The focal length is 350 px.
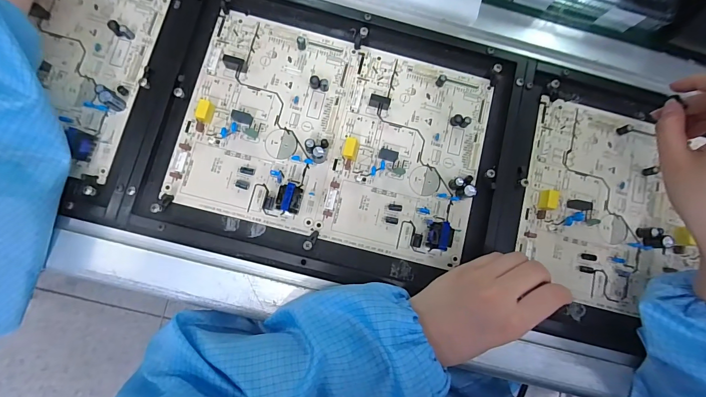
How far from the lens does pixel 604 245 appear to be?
344 mm

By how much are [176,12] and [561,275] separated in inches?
18.04

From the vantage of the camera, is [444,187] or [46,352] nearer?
[444,187]

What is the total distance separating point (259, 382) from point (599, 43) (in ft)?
1.501

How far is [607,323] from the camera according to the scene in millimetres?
333

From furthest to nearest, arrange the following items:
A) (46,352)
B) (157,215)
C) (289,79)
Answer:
(46,352)
(289,79)
(157,215)

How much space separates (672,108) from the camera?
0.918 ft

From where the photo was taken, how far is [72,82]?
0.331m

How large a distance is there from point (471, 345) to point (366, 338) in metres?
0.077

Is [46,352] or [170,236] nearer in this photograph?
[170,236]

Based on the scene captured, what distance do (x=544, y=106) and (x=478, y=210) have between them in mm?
135

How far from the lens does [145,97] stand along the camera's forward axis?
33.2cm

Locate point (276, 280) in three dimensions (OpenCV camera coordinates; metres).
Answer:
(-0.069, 0.074, 0.315)

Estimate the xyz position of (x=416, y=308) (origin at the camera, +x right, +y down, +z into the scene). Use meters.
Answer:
(0.051, 0.088, 0.278)

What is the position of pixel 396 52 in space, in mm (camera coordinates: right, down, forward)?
(45, -153, 362)

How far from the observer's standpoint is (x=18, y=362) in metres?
0.963

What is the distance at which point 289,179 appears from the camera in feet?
1.097

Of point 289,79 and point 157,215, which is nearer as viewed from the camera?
point 157,215

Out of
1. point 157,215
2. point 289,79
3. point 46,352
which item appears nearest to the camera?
point 157,215

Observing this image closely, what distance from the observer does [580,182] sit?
1.154ft

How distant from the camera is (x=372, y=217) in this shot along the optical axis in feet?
1.100

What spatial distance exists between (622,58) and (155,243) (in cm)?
50.8

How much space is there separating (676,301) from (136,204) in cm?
46.1
